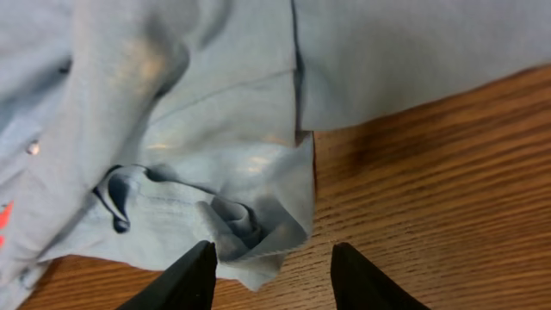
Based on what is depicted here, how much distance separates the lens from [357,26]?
88 mm

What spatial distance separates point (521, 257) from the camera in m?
0.122

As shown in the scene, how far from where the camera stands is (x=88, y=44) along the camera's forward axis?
0.096m

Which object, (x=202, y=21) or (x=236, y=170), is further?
(x=236, y=170)

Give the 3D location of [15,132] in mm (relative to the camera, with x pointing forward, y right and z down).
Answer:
(161, -149, -13)

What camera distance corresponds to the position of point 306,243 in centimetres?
14.2

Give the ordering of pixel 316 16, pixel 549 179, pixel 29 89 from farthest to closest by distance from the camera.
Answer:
pixel 29 89 > pixel 549 179 > pixel 316 16

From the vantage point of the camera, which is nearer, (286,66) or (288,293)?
(286,66)

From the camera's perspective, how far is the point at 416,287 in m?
0.135

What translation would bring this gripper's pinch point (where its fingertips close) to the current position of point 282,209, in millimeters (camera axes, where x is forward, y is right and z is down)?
(39, 5, -8)

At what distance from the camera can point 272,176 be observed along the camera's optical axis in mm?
133

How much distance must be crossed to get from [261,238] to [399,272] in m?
0.069

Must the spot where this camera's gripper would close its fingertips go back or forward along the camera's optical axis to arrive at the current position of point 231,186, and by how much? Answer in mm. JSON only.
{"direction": "forward", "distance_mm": 45}

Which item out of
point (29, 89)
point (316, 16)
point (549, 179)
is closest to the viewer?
point (316, 16)

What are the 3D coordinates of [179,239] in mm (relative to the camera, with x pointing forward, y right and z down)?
(148, -49, 46)

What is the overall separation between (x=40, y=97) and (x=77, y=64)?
0.064m

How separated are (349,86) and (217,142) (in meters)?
0.062

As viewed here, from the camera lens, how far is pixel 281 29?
9.5 cm

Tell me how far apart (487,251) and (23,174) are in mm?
217

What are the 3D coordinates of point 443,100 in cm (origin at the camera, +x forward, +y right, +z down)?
(11.6, 7.1, -2.2)

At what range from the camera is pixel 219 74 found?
0.341 feet

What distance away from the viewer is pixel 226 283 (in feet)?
0.519

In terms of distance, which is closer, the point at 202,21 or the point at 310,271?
the point at 202,21

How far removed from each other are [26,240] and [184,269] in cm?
12.5

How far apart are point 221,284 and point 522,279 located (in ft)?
0.479

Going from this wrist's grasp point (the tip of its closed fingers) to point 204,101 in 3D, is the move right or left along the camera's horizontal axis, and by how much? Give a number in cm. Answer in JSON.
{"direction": "left", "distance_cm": 2.6}

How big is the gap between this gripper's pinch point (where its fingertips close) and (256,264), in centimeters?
3.6
